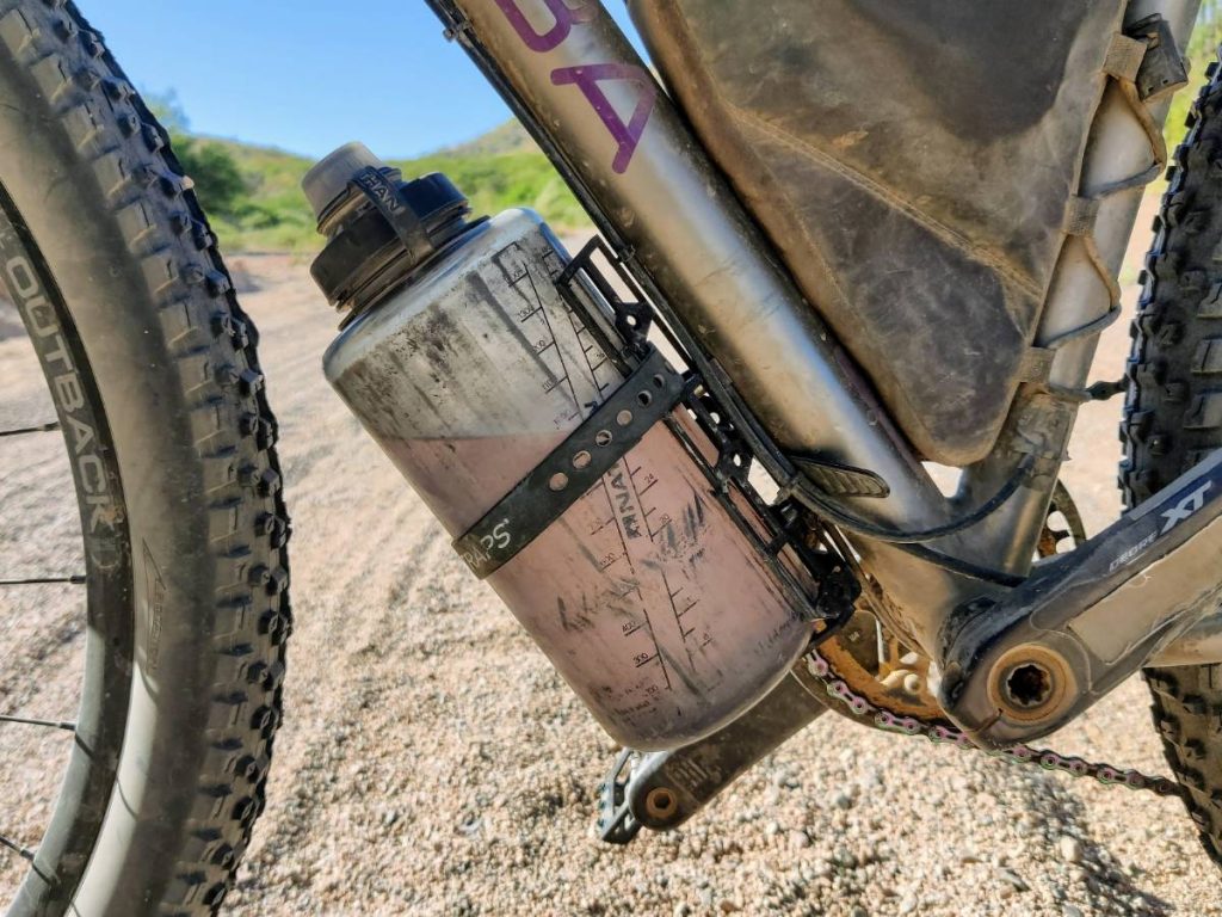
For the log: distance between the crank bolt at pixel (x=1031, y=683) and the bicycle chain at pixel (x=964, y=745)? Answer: roughly 88 mm
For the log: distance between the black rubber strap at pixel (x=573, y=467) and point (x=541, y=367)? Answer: roughly 31 mm
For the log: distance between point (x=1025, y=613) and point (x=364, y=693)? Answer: roughly 410 mm
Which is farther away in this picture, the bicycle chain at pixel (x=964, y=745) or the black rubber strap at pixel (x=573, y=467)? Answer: the bicycle chain
